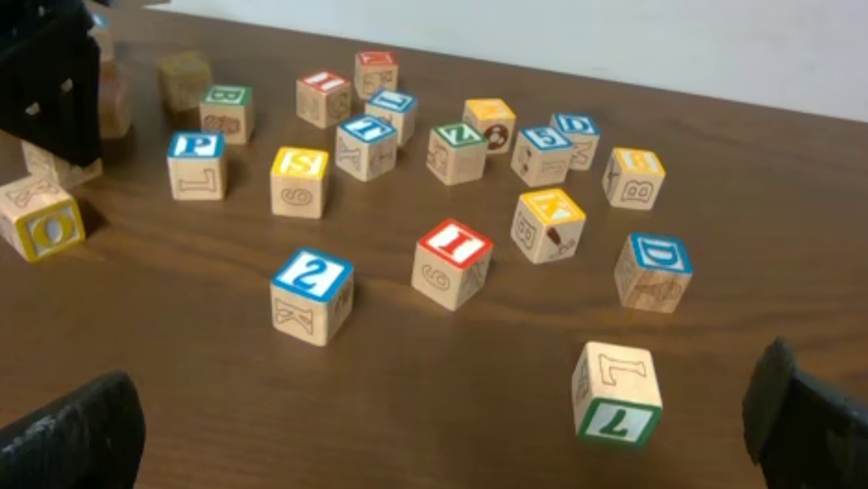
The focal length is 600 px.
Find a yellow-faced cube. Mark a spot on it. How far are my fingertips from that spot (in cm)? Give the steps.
Where the fingertips would meet: pixel (437, 427), depth ≈ 9.5 cm
Yellow-faced cube: pixel (34, 208), depth ≈ 29.5 cm
Forward = object depth − fingertip depth = 29.5 − 9.5 = 20.0 cm
Right of the fingertips ≈ -20.0 cm
Down from the fingertips ≈ -3.4 cm
Total distance = √(forward² + right² + down²) = √(20.0² + (-20.0)² + (-3.4)²) = 28.5 cm
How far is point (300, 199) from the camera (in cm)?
35.5
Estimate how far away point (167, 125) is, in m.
0.430
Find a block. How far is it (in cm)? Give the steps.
Location: (315, 280)
Edge pixels: (297, 337), (325, 254)
Size in the image = √((325 − 297)² + (337 − 254)²) = 88 px
Real size ≈ 4.1 cm
Depth = focal length × real size / size in the image = 600 × 4.1 / 88 = 28.0 cm
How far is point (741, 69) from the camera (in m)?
0.582
